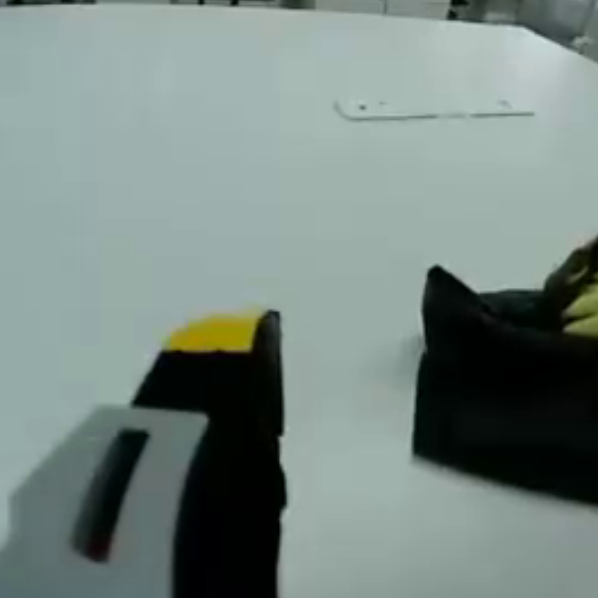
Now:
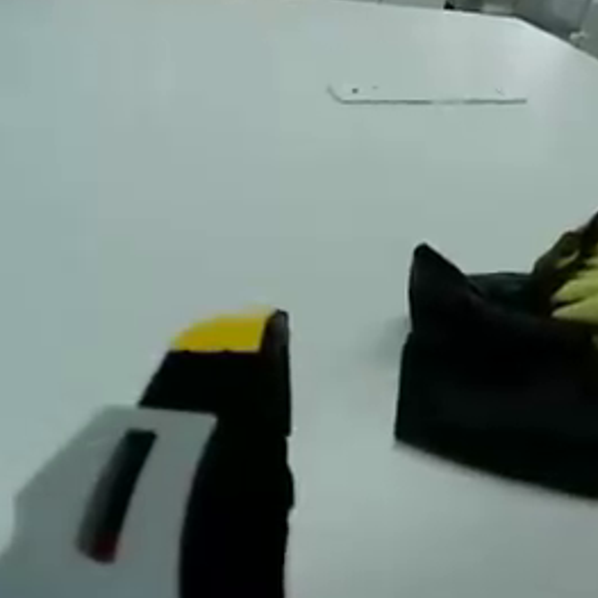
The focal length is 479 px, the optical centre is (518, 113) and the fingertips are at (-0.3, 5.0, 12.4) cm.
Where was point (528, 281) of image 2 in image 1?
[540, 298]
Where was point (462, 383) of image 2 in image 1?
[476, 399]
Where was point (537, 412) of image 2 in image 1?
[550, 426]
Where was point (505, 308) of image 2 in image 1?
[517, 325]
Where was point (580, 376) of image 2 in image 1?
[591, 389]
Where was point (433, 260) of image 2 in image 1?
[445, 280]
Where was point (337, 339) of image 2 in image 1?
[351, 357]
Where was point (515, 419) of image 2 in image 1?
[528, 433]
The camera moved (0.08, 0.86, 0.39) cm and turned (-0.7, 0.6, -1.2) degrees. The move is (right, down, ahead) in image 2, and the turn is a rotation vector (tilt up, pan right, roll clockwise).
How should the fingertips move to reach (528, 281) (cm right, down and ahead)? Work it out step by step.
In image 1: (540, 298)
Lens distortion: too large to triangulate
Depth ≈ 27.3 cm
Right of the camera ≈ 0.6 cm
Down from the camera ≈ 10.0 cm
Offset = (right, down, depth) - fingertips = (0.6, 10.0, 27.3) - (-0.3, 5.0, 12.4) = (0.9, 5.0, 14.9) cm
Between the fingers? no
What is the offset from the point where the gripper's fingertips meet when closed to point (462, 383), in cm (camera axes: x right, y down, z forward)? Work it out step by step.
In image 1: (476, 399)
Lens distortion: too large to triangulate
Depth ≈ 22.4 cm
Right of the camera ≈ -3.0 cm
Down from the camera ≈ 14.3 cm
Offset = (right, down, depth) - fingertips = (-3.0, 14.3, 22.4) - (-0.3, 5.0, 12.4) = (-2.7, 9.3, 10.0) cm
Between the fingers? no
